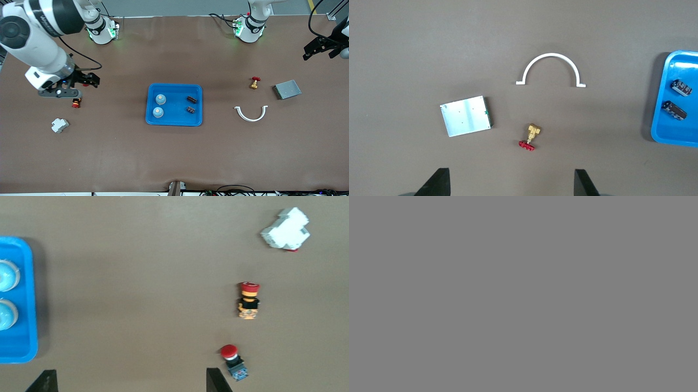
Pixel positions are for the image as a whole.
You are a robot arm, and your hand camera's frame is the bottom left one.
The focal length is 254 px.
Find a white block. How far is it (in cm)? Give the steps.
Pixel: (286, 230)
Endpoints: (277, 219), (301, 244)
Span in pixels = √((301 − 277)² + (244 − 219)²) = 35 px
Physical span ≈ 7.2 cm
Depth = focal length × physical span ÷ span in pixels = 254 × 7.2 ÷ 35 = 52.3 cm
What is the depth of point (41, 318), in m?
0.547
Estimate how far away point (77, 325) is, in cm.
55.4
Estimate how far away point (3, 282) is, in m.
0.482
